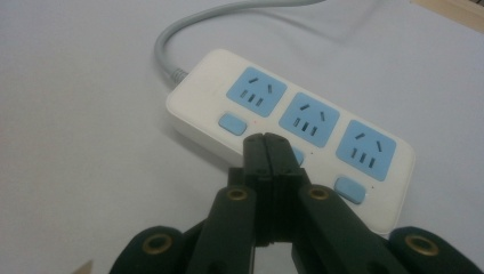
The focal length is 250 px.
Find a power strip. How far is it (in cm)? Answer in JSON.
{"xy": [232, 102], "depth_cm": 17.4}
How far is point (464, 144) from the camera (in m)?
0.209
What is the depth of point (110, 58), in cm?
21.9
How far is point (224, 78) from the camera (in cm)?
18.3
